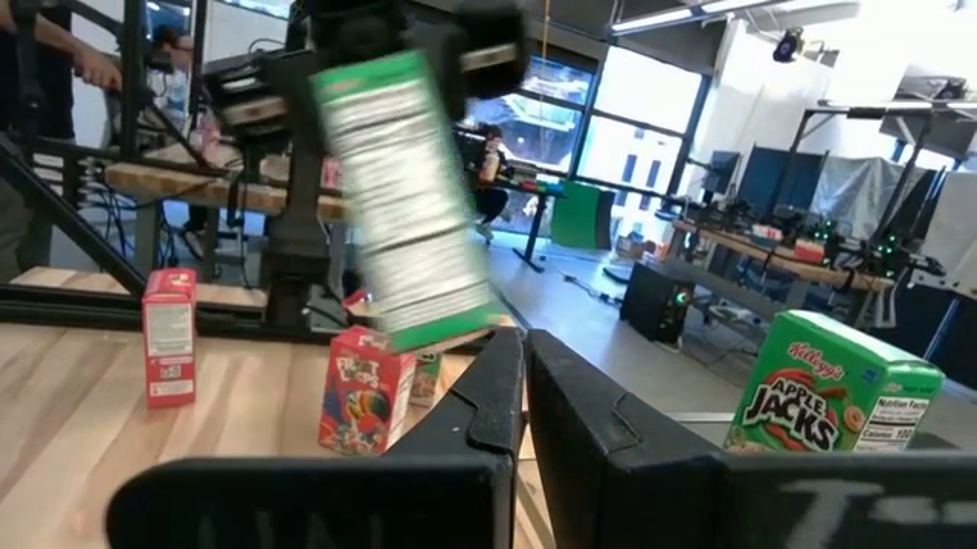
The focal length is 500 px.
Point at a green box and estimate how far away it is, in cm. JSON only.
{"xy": [840, 394], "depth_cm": 25.9}
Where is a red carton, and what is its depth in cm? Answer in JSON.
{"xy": [371, 372], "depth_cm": 46.3}
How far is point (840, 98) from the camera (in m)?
4.451
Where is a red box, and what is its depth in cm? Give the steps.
Position in the image: (168, 298)
Opposite edges: (168, 269), (168, 406)
Span in the image = 406 - 269 = 137 px
True span: about 13.9 cm
Depth = focal length * true span / span in the image = 500 * 13.9 / 137 = 50.7 cm
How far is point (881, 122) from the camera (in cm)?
362.7
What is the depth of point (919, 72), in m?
4.171
